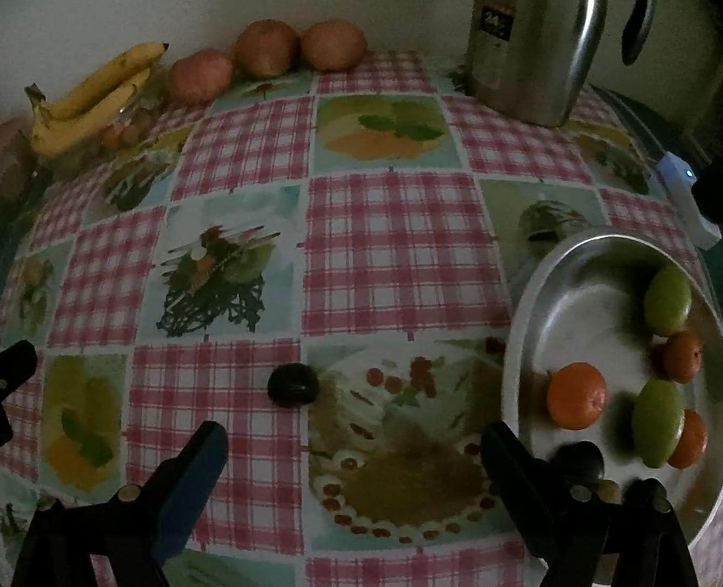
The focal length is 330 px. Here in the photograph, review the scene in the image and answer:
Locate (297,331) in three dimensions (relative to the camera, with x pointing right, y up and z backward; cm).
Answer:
(-3.7, -2.2, -18.7)

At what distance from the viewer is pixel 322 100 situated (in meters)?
0.283

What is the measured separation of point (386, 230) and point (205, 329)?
0.132 m

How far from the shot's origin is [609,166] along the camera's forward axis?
245 millimetres

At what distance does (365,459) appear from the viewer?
0.509 ft

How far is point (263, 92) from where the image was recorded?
30.5 cm

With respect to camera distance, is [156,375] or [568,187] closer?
[156,375]

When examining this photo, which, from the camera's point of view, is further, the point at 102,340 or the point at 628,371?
the point at 102,340

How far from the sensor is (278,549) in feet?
0.436

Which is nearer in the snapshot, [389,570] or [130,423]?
[389,570]

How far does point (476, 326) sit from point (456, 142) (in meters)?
0.162

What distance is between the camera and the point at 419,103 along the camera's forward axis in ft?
0.908

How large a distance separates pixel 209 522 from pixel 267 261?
16.7 centimetres

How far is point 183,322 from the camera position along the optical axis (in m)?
0.193

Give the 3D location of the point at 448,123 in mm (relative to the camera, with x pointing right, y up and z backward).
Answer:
(78, 155, -261)

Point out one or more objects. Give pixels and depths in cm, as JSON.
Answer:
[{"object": "desk", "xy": [396, 255], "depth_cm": 20.5}]

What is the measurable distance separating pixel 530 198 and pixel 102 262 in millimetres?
356

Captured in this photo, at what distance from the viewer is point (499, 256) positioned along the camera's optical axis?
0.664 feet
